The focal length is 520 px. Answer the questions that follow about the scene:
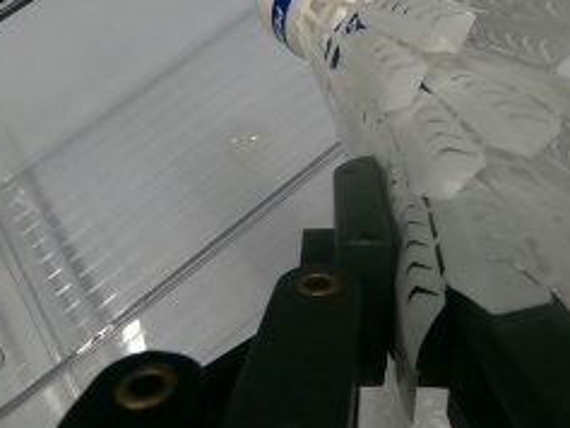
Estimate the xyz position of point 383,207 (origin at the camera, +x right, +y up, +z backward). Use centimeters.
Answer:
(1.7, 0.1, -8.8)

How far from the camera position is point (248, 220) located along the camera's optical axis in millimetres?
247

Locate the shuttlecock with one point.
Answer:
(458, 107)

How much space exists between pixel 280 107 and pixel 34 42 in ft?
0.58

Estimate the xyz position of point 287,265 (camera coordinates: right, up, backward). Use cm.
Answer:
(0.2, -2.3, -23.3)

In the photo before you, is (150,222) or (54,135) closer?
(150,222)

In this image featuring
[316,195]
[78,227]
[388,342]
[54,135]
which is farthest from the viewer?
[54,135]

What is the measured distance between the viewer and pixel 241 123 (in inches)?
10.64

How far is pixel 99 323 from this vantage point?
0.25m

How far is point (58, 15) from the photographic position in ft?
1.12

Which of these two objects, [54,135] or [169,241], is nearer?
[169,241]

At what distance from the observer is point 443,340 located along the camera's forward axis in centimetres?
7.4

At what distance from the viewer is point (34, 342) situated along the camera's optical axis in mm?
253

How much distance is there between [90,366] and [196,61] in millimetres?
166

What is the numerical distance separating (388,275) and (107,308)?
197 millimetres

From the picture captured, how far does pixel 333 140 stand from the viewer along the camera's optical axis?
0.828ft

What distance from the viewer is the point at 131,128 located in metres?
0.29

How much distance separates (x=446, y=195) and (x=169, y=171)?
0.20 metres
